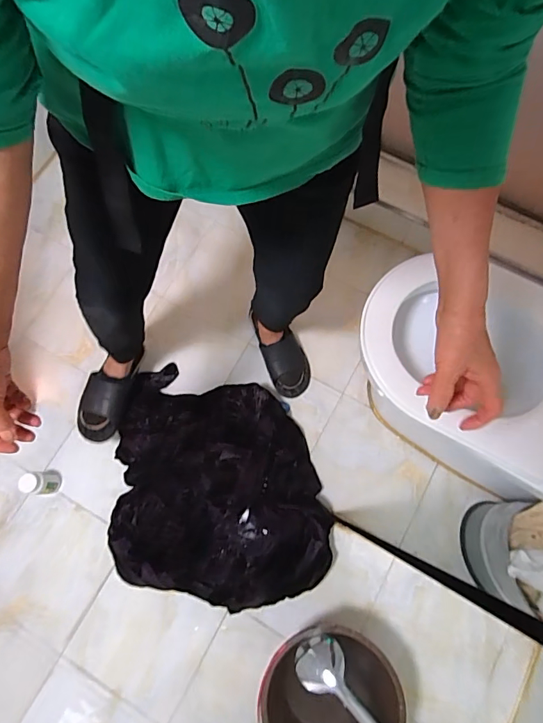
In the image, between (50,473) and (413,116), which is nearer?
(413,116)

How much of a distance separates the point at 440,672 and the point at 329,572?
315 mm

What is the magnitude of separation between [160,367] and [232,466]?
0.371 meters

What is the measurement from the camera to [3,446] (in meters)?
0.522

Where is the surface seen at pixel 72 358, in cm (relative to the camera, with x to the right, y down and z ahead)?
(-56.6, -0.8, 127.0)

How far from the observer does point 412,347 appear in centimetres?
93.6

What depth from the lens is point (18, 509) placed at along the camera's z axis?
115.7 cm

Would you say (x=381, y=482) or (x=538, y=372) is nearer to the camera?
(x=538, y=372)

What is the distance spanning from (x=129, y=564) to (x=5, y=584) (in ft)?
1.033

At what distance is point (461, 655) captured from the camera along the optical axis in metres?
1.005

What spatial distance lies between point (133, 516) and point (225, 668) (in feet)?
1.349

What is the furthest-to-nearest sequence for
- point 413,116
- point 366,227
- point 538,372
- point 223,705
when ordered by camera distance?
point 366,227, point 223,705, point 538,372, point 413,116

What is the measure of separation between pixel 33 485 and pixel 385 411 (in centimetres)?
89.1

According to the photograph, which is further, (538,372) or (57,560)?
(57,560)

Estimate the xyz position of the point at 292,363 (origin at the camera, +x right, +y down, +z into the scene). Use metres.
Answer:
(0.056, 0.004, 1.207)

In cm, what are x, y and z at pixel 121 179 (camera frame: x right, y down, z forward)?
(-15.1, -18.3, 44.8)

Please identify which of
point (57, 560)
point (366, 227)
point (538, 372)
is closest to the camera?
point (538, 372)

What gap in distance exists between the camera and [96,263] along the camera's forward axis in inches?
25.71

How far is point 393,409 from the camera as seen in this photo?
1147mm

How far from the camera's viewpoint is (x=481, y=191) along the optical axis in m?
0.411

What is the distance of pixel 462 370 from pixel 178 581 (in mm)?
888

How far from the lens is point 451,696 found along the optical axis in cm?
99.4

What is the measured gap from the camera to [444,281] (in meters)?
0.453
